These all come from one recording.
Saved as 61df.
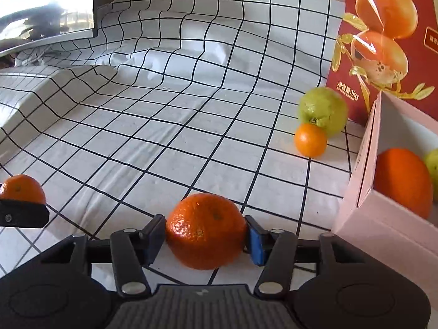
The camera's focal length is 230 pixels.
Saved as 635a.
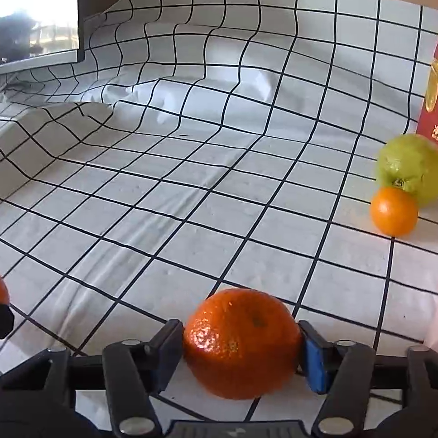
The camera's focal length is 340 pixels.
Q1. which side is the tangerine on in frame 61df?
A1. right

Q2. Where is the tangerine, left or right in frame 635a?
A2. right

